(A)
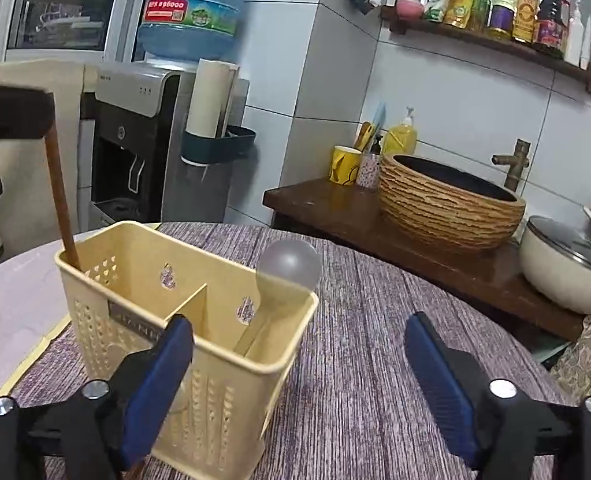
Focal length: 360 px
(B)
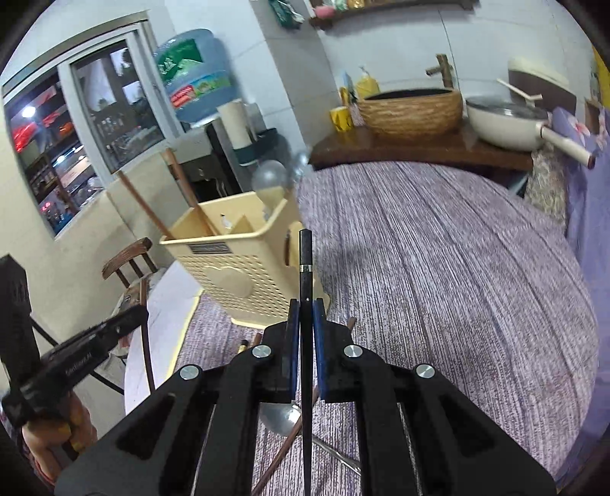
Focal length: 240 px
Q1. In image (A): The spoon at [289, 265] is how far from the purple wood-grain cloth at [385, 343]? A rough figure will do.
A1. Around 26 centimeters.

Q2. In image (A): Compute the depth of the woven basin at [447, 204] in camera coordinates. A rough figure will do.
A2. The camera is 66 centimeters from the woven basin at [447, 204].

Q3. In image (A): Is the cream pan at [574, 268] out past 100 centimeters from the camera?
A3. no

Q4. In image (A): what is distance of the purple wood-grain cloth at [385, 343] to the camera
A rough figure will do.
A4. 41 centimeters, roughly.

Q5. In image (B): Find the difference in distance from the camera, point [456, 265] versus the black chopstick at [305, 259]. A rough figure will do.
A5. Estimated 14 centimeters.

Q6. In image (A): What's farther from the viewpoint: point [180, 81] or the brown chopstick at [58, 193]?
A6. Point [180, 81] is more distant.

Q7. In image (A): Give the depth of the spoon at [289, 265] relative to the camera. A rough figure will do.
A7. Roughly 20 centimeters.

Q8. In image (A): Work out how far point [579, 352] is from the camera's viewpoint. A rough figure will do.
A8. About 52 centimeters from the camera.

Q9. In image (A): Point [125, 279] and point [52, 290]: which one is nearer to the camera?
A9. That's point [125, 279].

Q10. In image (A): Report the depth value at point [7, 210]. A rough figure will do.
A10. The camera is 72 centimeters from point [7, 210].

